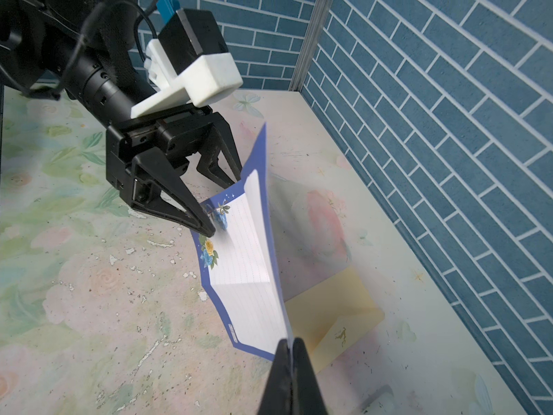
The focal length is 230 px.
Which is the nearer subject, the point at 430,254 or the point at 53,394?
the point at 53,394

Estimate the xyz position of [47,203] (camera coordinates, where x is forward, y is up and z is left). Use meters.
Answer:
(0.384, 0.004, 0.357)

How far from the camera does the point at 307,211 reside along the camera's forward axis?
52.9 cm

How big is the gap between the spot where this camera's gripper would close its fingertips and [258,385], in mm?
293

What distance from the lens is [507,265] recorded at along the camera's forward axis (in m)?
0.42

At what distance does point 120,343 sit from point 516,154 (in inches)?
26.32

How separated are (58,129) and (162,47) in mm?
450

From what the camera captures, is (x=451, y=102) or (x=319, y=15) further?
(x=319, y=15)

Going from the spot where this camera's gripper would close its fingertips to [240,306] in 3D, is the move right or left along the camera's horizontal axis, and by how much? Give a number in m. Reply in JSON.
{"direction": "left", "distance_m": 0.034}

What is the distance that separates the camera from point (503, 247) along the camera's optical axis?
0.42m

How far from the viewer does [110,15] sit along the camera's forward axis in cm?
18.8

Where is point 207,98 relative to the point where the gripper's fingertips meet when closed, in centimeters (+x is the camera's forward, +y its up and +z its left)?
(7.6, 12.5, 5.1)

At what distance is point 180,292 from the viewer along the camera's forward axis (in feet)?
1.19

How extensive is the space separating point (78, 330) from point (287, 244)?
327 millimetres

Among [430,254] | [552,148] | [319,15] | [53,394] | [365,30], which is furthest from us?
[319,15]

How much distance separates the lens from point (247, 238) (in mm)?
182

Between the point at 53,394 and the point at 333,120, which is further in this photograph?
the point at 333,120

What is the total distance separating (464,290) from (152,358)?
0.61 meters

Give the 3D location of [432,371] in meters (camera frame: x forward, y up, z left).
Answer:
(0.401, -0.280, -0.286)

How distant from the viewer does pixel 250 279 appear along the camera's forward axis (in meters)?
0.18

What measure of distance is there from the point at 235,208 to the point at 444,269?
1.801ft

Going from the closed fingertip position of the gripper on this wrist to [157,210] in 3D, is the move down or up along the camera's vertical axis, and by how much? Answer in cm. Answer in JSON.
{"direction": "up", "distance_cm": 5.1}

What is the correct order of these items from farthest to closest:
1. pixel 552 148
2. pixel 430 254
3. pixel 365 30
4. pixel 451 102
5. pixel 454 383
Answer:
pixel 365 30 > pixel 430 254 > pixel 451 102 > pixel 454 383 > pixel 552 148

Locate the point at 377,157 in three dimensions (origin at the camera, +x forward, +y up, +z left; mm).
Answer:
(630, 125, -276)

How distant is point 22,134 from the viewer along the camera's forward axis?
1.443ft

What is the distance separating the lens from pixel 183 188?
0.20 meters

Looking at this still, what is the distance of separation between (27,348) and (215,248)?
0.872ft
